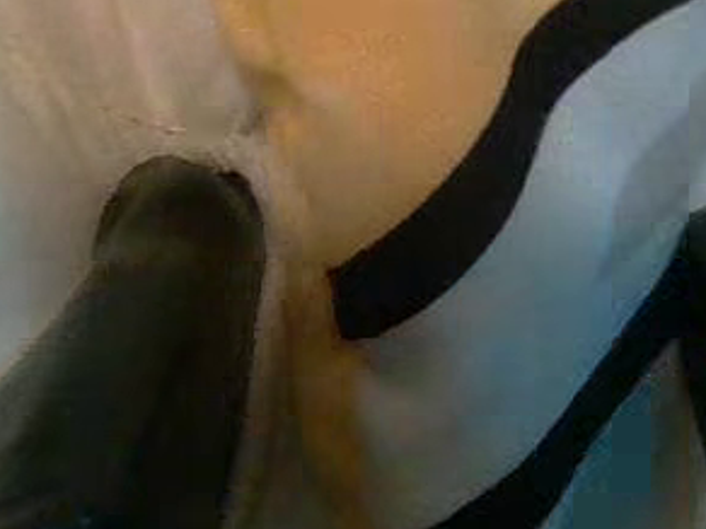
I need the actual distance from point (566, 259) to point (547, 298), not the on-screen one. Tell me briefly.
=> 4 millimetres or so.
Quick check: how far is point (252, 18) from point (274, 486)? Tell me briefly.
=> Just about 44 millimetres.
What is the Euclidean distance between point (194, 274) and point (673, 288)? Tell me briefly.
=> Roughly 44 millimetres in a straight line.
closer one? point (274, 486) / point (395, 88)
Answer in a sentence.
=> I'd say point (395, 88).
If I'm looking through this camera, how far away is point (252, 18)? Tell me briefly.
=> Close to 80 millimetres.
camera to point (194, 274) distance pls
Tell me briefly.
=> Roughly 76 millimetres from the viewpoint.
